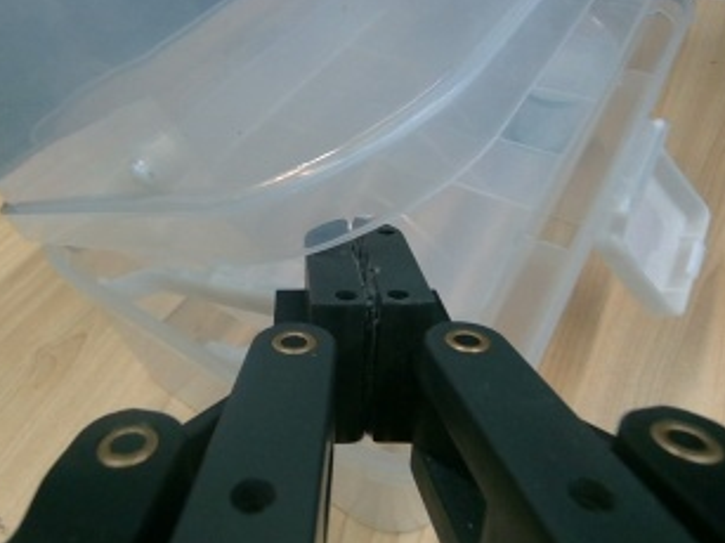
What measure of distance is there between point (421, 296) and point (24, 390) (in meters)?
0.261

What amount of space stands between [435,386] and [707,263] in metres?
0.297

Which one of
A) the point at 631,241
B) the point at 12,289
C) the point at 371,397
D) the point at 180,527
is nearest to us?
the point at 180,527

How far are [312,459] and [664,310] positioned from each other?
0.203 metres

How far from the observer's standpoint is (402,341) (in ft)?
0.292

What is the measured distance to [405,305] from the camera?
88 millimetres

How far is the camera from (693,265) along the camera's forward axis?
0.232m

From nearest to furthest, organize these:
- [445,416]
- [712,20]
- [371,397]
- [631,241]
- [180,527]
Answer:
[180,527] → [445,416] → [371,397] → [631,241] → [712,20]

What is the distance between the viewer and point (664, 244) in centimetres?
23.6

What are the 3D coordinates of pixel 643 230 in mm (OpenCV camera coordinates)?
(117, -17, 226)

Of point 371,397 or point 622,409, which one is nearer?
point 371,397

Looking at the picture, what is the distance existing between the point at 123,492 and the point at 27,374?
26.8 cm

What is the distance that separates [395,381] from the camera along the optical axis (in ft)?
0.298

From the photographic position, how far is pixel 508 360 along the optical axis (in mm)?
75

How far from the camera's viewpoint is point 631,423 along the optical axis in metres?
0.064

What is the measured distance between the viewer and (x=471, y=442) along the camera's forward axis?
0.211 feet

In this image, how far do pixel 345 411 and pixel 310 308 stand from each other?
2.0 cm

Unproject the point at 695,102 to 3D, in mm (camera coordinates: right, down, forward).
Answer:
(246, -126, 405)

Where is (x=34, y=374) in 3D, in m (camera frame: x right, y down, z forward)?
(-0.180, 0.056, 0.263)

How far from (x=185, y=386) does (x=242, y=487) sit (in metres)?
0.212

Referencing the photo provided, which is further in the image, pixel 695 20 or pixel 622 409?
pixel 695 20

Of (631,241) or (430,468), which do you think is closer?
(430,468)

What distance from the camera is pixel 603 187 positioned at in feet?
0.691
